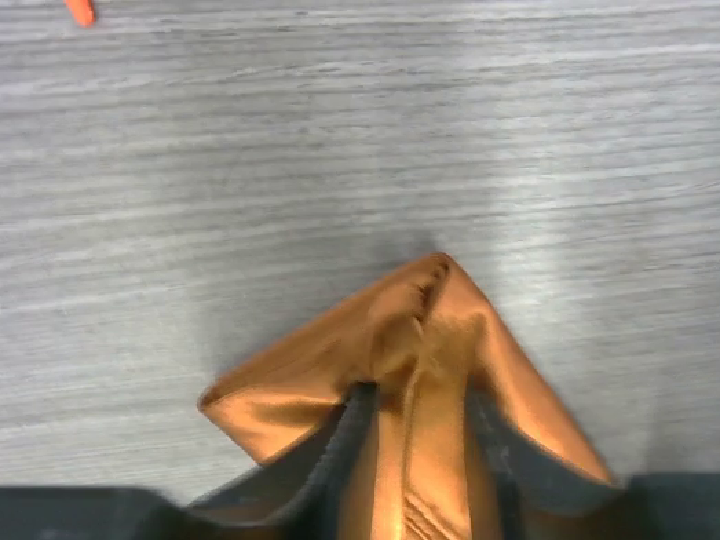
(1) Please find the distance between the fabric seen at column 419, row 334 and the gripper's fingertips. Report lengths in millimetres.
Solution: Close to 18 millimetres.
